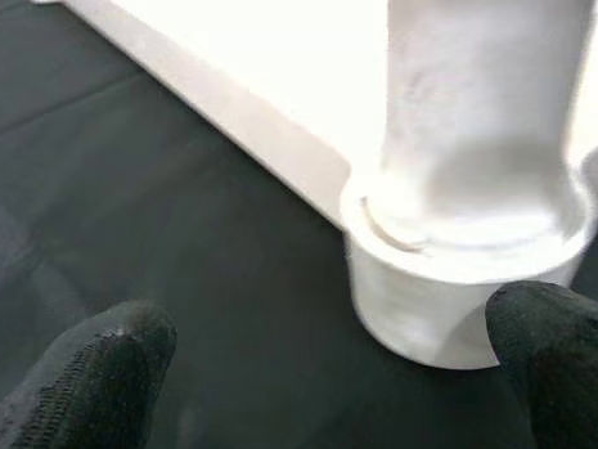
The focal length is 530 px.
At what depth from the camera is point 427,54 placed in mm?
85

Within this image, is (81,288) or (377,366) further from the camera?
(81,288)

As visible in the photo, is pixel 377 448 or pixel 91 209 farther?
pixel 91 209

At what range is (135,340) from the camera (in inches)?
3.19

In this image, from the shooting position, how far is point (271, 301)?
0.507 ft

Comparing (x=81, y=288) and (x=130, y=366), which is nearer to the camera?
(x=130, y=366)

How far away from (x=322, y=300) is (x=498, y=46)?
91mm

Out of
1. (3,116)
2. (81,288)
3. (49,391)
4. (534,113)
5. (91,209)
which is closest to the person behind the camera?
(49,391)

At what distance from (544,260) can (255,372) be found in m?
0.076

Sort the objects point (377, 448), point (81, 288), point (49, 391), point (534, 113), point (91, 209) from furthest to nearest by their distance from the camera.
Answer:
1. point (91, 209)
2. point (81, 288)
3. point (377, 448)
4. point (534, 113)
5. point (49, 391)

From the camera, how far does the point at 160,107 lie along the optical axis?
0.263 meters

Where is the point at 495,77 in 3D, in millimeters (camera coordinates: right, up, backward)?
(31, 23, -83)

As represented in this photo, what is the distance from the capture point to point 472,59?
0.082 m

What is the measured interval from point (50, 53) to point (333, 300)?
0.943 ft

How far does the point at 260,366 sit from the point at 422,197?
0.210 feet

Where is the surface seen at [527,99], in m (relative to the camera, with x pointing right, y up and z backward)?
(0.037, 0.020, -0.086)

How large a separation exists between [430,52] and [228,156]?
14.6cm

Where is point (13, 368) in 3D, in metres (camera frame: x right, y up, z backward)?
(-0.084, -0.042, -0.150)

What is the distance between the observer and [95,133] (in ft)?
0.831

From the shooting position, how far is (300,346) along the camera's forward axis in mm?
140

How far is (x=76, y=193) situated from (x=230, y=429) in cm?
13.2

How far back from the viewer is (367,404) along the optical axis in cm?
12.7

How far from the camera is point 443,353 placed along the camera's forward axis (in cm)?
12.3
